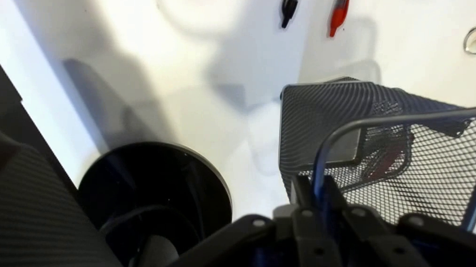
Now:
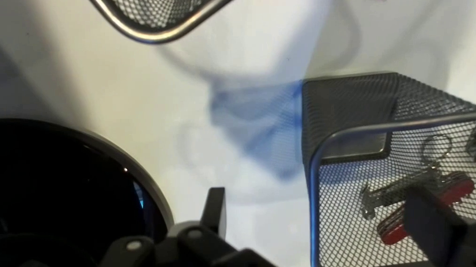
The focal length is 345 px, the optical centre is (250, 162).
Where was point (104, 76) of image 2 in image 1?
[183, 109]
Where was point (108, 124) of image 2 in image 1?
[186, 137]
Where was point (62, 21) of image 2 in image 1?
[159, 83]
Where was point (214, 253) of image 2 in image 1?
on the gripper
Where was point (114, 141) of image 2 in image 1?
[190, 147]
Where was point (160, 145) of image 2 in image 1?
[218, 145]
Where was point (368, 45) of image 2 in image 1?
[329, 65]
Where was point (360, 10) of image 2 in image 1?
[320, 47]
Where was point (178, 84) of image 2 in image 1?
[225, 106]
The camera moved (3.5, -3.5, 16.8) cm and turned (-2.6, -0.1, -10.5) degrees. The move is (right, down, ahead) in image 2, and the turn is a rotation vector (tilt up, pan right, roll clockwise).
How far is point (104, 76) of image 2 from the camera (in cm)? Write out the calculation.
Same point in image 1: (183, 109)
Lens distortion: small
Corrected for the turn = (183, 109) rotated by (2.6, 0.1, 10.5) degrees = (195, 82)
Disparity in x = 195 - 104 = 91 px
Pixels from centre = 195 - 250 = -55 px
Depth = (focal length * move right - pixels from centre * move ahead) / disparity = (345 * 3.5 - (-55) * 16.8) / 91 = (1207.5 - (-924)) / 91 = 2131.5 / 91 = 23.4 cm
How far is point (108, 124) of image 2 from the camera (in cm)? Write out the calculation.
Same point in image 1: (186, 137)
Lens distortion: small
Corrected for the turn = (186, 137) rotated by (2.6, 0.1, 10.5) degrees = (193, 110)
Disparity in x = 193 - 108 = 85 px
Pixels from centre = 193 - 250 = -57 px
Depth = (focal length * move right - pixels from centre * move ahead) / disparity = (345 * 3.5 - (-57) * 16.8) / 85 = (1207.5 - (-957.6)) / 85 = 2165.1 / 85 = 25.5 cm
